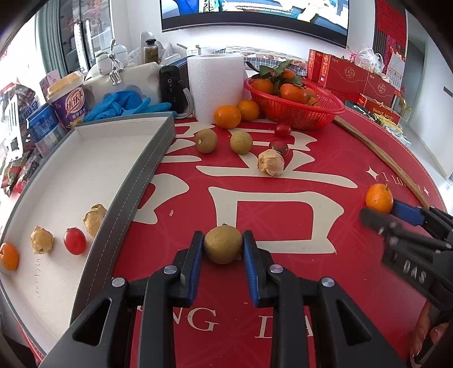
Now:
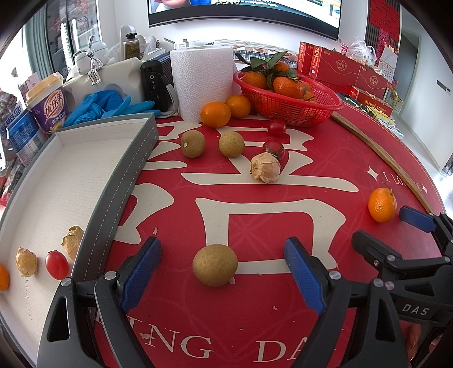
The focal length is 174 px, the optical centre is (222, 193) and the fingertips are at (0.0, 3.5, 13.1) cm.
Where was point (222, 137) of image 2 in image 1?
[233, 136]
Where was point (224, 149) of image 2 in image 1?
[234, 146]
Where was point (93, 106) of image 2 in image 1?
[114, 104]
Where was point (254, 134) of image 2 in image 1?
[262, 135]
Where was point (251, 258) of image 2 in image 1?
[256, 238]
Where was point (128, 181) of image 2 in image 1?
[148, 171]
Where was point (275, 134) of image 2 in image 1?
[281, 136]
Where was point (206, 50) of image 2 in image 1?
[220, 58]
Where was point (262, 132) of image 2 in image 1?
[269, 134]
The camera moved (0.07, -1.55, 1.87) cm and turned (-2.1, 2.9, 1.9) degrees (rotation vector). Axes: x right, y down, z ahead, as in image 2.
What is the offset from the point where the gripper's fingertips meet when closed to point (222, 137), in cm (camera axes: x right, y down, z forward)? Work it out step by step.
Same point in image 1: (233, 136)
Lens distortion: small
With the camera's turn undone = (233, 136) rotated by (2.1, -2.9, -1.9) degrees = (222, 129)
Parallax in y = 129 - 137 = -8 px, too small to triangulate
Depth ~ 15.9 cm
Right of the camera ~ 0.0 cm
Down from the camera ~ -5.3 cm
Offset = (right, down, depth) - fingertips = (0.0, -5.3, 15.9) - (0.0, 3.5, 13.1) = (0.0, -8.8, 2.8) cm
Between the fingers? no
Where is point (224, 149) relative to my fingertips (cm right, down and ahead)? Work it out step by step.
Same point in image 1: (234, 146)
Lens distortion: small
With the camera's turn undone = (234, 146) rotated by (2.1, -2.9, -1.9) degrees = (224, 139)
Parallax in y = 139 - 149 = -10 px
Pixels from centre = 139 - 193 = -54 px
Depth = (focal length * move down - pixels from centre * move ahead) / parallax = (174 * (-1.55) - (-54) * 1.87) / (-10) = (-269.7 - (-100.98)) / (-10) = -168.72 / (-10) = 16.9 cm
Right of the camera = (x - centre x) * depth / focal length = (224 - 222) * 16.9 / 174 = 0.2 cm
Down from the camera = (y - centre y) * depth / focal length = (149 - 193) * 16.9 / 174 = -4.3 cm
Offset = (right, down, depth) - fingertips = (0.2, -4.3, 16.9) - (0.0, 3.5, 13.1) = (0.2, -7.8, 3.8) cm
Between the fingers? no
